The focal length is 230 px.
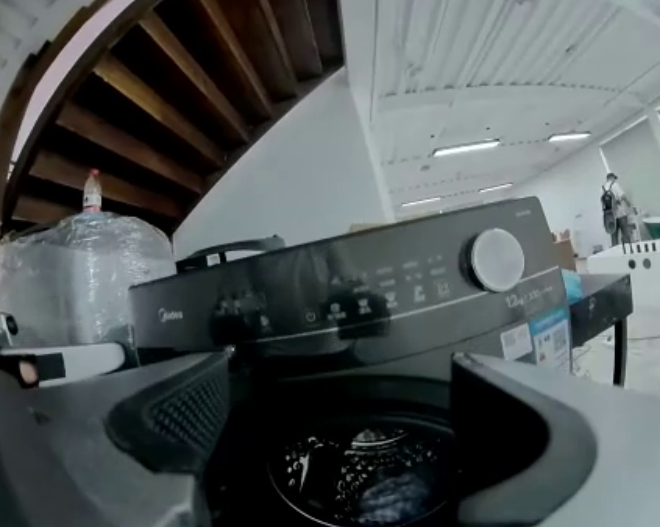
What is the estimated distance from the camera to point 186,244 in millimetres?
1745

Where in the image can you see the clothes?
(383, 493)

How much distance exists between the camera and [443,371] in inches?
8.44

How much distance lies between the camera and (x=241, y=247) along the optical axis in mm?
1174

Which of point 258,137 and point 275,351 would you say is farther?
point 258,137

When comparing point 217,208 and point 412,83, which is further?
point 412,83

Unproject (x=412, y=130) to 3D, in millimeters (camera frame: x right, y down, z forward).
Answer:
(1161, -1853, 2881)

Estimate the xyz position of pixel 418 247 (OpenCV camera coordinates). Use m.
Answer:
(0.090, -0.016, 0.228)

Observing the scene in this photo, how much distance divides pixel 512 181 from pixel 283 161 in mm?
6016

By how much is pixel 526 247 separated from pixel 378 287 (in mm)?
179

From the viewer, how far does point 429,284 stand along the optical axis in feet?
0.733

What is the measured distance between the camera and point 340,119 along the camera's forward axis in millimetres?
1673

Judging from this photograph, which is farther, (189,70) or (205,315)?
(189,70)

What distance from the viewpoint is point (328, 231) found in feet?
5.525

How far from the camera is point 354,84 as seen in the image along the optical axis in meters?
1.696

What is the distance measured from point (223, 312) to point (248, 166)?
5.675ft

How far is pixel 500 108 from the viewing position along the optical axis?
95.31 inches

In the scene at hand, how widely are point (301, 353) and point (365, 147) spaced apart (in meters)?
1.778
